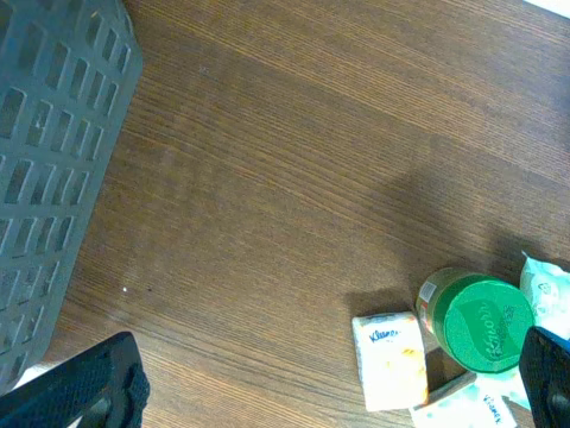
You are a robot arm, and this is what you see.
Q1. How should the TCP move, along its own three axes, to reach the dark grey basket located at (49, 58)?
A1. Left 169mm, then up 56mm, then forward 173mm

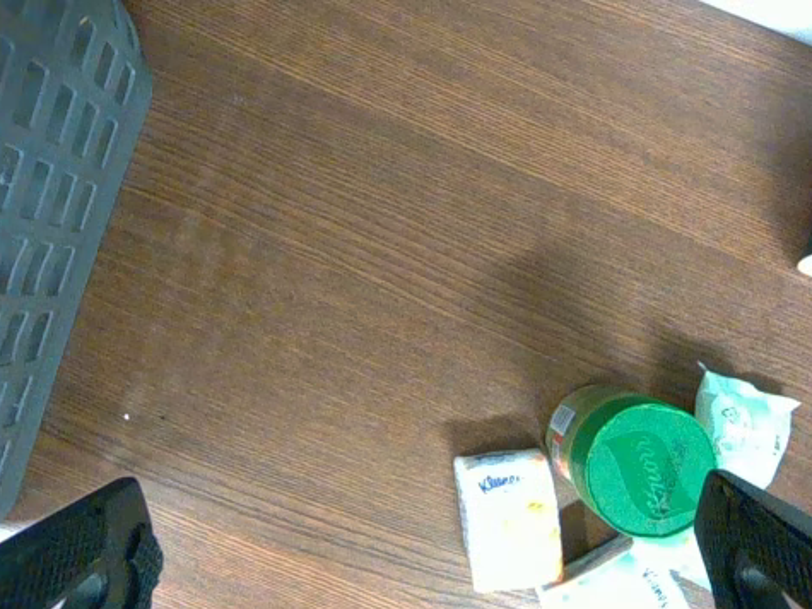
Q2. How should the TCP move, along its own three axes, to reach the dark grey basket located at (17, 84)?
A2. Left 168mm, then up 56mm, then forward 173mm

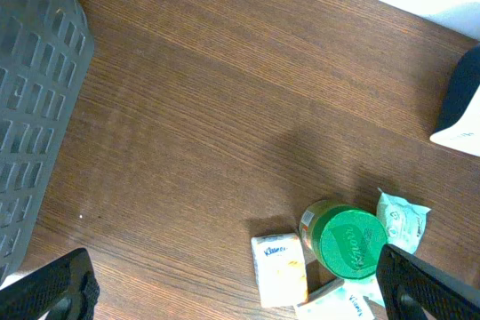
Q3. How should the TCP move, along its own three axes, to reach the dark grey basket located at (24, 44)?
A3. Left 169mm, then up 56mm, then forward 173mm

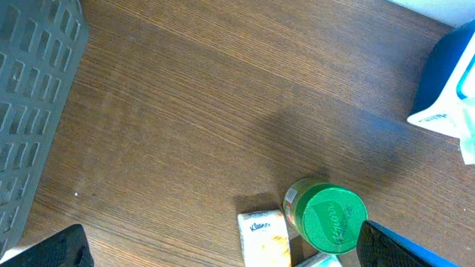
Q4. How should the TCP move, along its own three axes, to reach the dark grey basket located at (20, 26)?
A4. Left 163mm, then up 59mm, then forward 164mm

